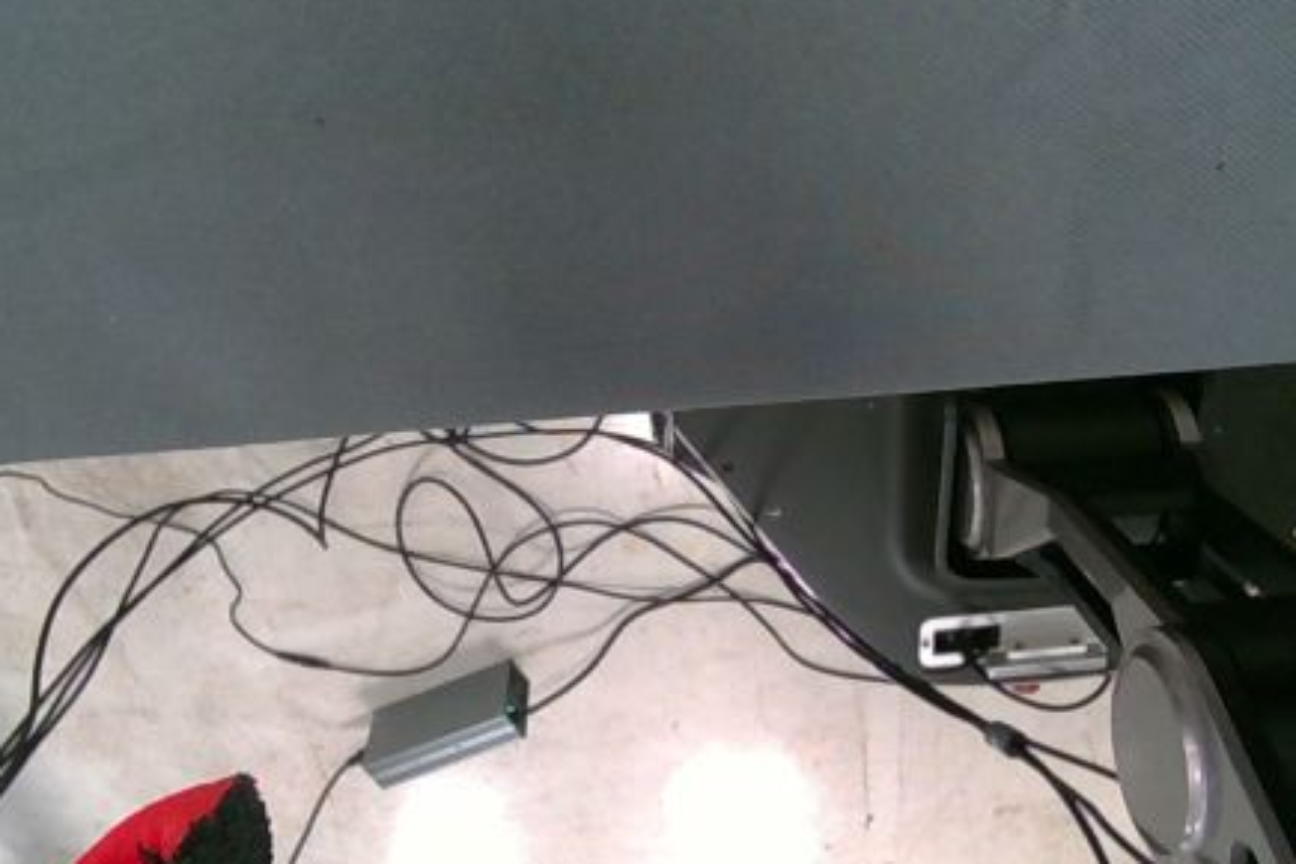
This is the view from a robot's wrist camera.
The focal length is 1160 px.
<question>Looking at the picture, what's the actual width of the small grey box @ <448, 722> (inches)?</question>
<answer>Approximately 3.9in</answer>
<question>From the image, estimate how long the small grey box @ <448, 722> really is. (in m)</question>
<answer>Approximately 0.223m</answer>
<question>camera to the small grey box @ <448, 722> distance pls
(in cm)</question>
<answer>Approximately 140.7cm</answer>
